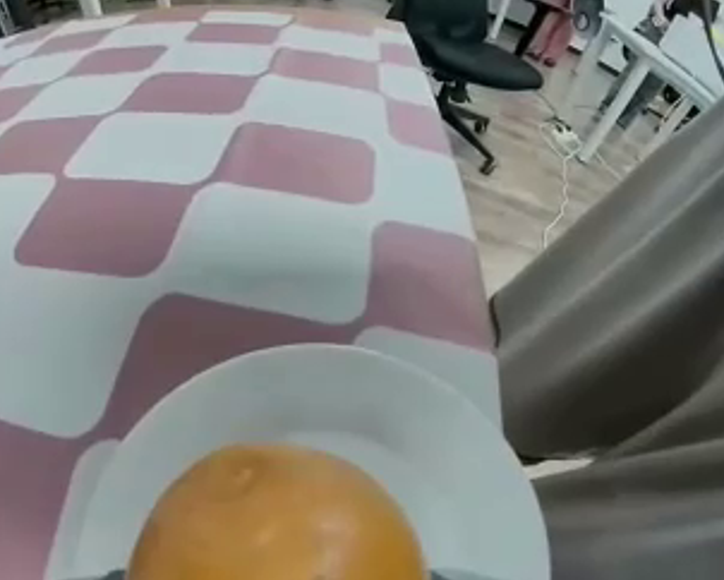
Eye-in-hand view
> Distance to pixel [236, 149] exceeds distance to the white plate at [461, 423] by how much? (in centimeters)
Depth difference is 8.4 centimeters.
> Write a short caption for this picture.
A round orange-brown item rests on a white plate on a checked tablecloth.
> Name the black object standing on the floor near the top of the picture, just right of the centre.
It is a black office chair with wheels.
> depth of the orange-brown food at [281, 559]
(in centimeters)
It's roughly 6.2 centimeters from the lens.
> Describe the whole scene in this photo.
A round, orange-brown item that looks like a bun or fruit sits on a white plate, on a table covered with a pink and white checked cloth. Grey-brown fabric hangs along the right side. Behind the table are a black office chair, white desks and a white cable on a wood-look floor.
